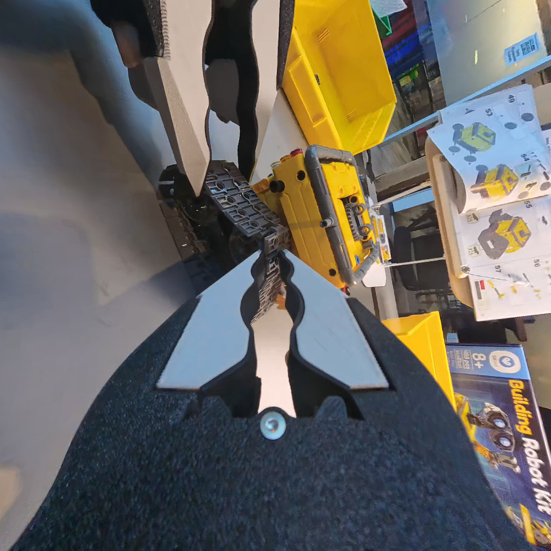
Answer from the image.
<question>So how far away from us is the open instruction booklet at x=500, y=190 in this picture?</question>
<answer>0.355 m.</answer>
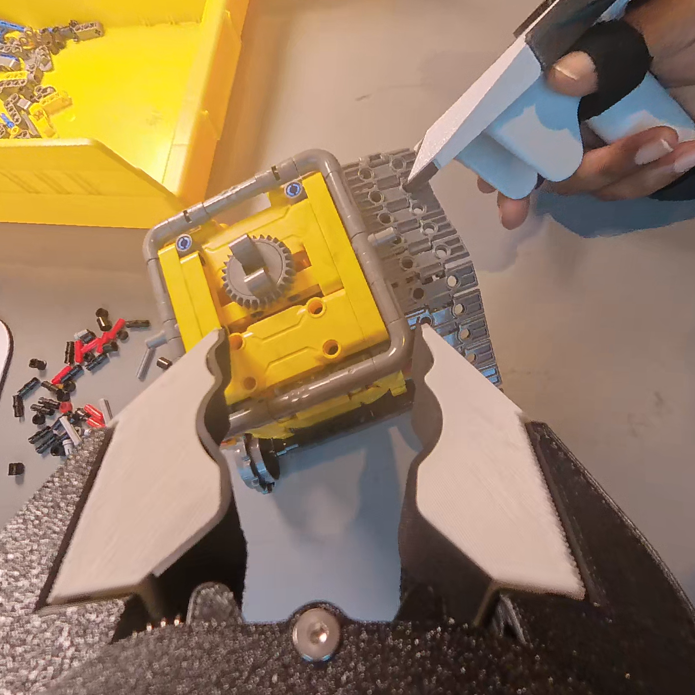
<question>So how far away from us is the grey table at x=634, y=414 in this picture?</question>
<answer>0.228 m.</answer>
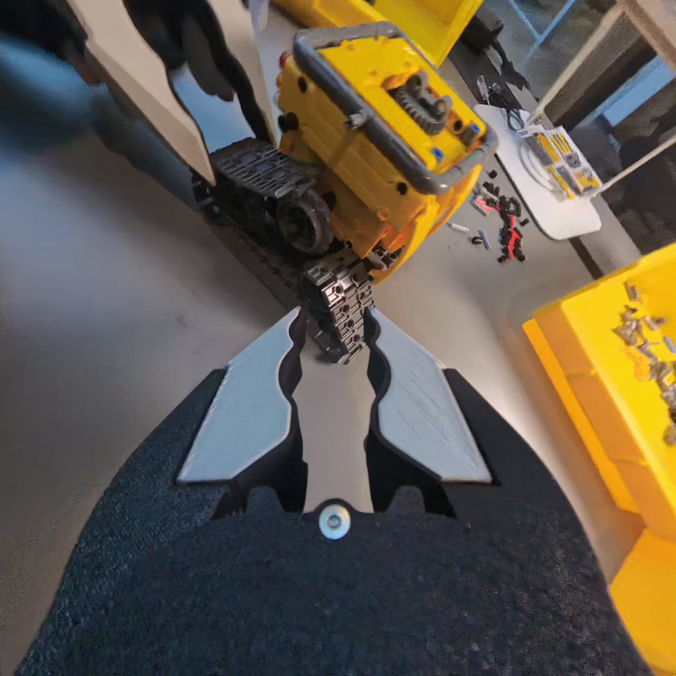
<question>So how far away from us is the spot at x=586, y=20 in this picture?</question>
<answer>3.341 m.</answer>
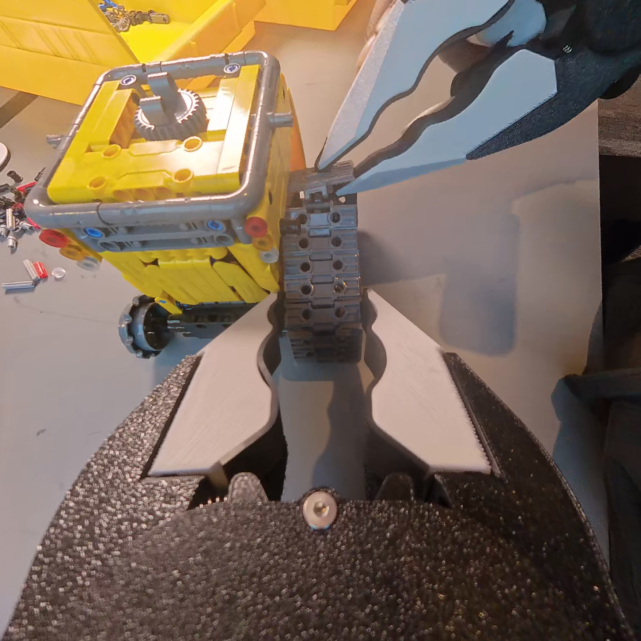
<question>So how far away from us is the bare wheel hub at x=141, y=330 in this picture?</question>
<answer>0.172 m.</answer>
